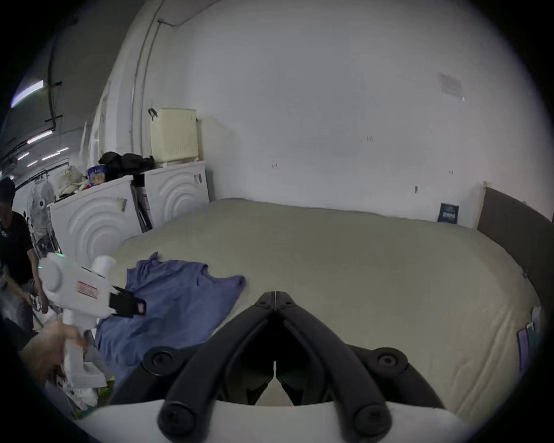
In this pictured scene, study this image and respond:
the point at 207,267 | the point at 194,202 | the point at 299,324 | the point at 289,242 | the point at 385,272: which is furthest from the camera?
the point at 194,202

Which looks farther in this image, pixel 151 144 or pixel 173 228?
pixel 151 144

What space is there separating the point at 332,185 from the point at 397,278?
75.2cm

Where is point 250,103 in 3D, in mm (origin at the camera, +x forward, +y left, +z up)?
(1031, 203, 900)

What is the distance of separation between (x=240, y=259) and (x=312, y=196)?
0.740 m

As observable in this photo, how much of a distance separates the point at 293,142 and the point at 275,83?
487mm

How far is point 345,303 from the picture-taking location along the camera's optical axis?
1.082 ft

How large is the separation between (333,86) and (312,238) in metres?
0.963

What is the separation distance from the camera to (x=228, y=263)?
0.495m

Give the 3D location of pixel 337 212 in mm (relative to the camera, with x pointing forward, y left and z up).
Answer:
(927, -359, 54)

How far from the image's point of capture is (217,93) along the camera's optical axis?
1.092 m

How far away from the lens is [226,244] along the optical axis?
0.607m

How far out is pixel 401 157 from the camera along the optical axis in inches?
29.98

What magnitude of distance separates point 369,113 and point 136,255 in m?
1.425

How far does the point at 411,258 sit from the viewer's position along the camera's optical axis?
0.446m

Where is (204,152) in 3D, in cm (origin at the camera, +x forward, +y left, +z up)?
(135.2, 67.5, 64.6)

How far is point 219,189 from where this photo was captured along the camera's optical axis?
1.430 meters

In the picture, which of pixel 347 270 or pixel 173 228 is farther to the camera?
pixel 173 228

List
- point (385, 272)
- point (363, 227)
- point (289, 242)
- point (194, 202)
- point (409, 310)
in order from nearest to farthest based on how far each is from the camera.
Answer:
point (409, 310), point (385, 272), point (289, 242), point (363, 227), point (194, 202)

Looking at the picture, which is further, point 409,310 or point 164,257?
point 164,257

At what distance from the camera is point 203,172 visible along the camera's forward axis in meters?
1.248

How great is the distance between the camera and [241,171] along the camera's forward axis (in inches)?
49.88

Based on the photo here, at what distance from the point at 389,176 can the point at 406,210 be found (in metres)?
0.249
